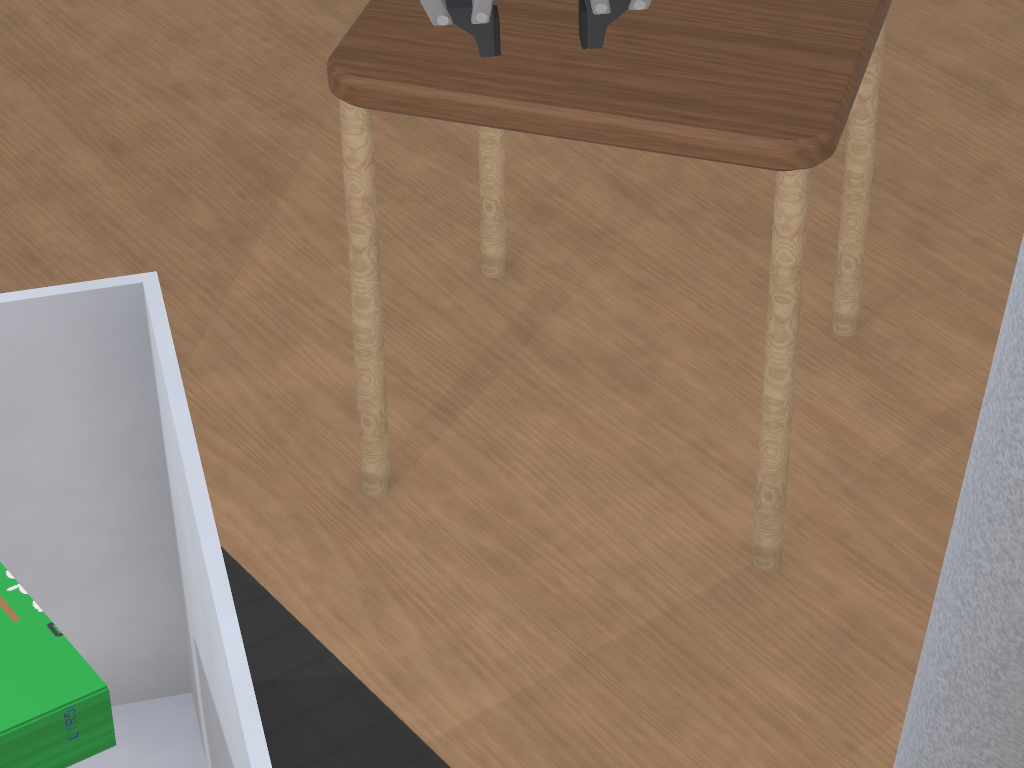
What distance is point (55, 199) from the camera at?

Roughly 279.7 cm from the viewpoint.

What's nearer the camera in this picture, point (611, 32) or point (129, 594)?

Looks like point (129, 594).

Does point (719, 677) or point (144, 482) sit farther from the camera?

Point (719, 677), I'd say.

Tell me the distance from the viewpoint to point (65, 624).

104.6 cm from the camera.

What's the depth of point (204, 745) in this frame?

Roughly 104.3 cm.

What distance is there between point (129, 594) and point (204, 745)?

Looks like 7.0 cm.

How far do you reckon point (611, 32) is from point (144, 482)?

It's about 121.6 cm.

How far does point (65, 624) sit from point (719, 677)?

Estimated: 120.0 cm.

